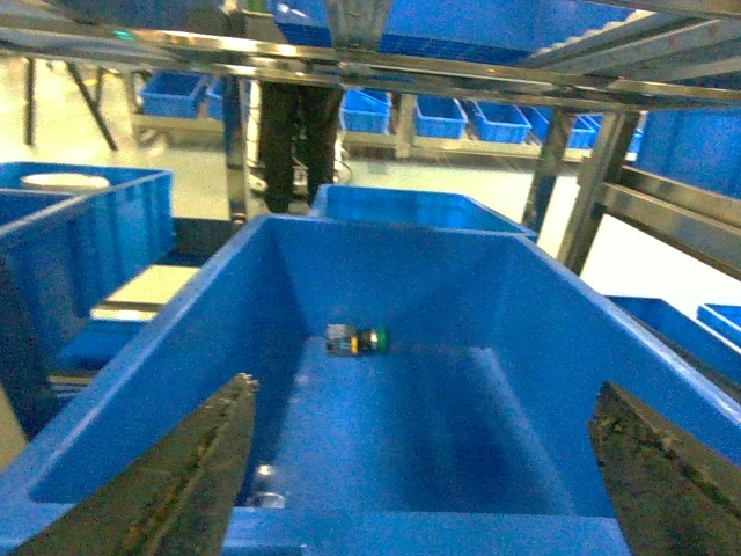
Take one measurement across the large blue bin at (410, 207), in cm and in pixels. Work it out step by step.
Actual size ≈ 35.0 cm
Edge pixels: (316, 198), (508, 218)
Size in pixels = √((508 - 316)² + (218 - 198)²) = 193 px
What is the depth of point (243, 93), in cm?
89.6
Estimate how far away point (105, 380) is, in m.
0.237
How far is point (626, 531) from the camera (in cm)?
8.6
